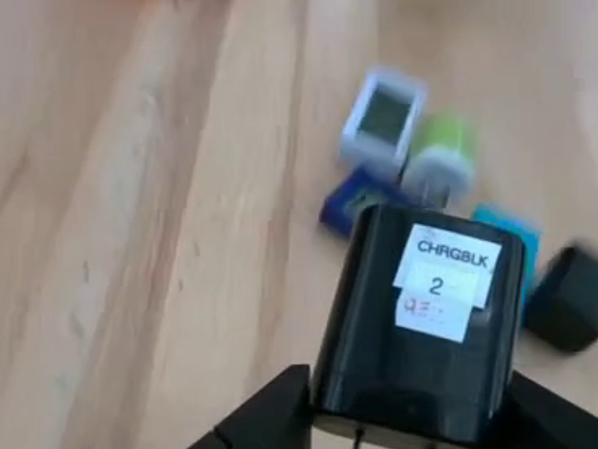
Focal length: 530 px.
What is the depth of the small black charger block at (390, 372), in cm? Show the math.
Real size ≈ 3.0 cm
Opposite edges: (321, 353), (501, 403)
Size in the image = √((501 − 321)² + (403 − 353)²) = 187 px
Depth = focal length × real size / size in the image = 530 × 3.0 / 187 = 8.5 cm
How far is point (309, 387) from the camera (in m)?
0.09
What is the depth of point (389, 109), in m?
0.26
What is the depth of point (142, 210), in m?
0.22
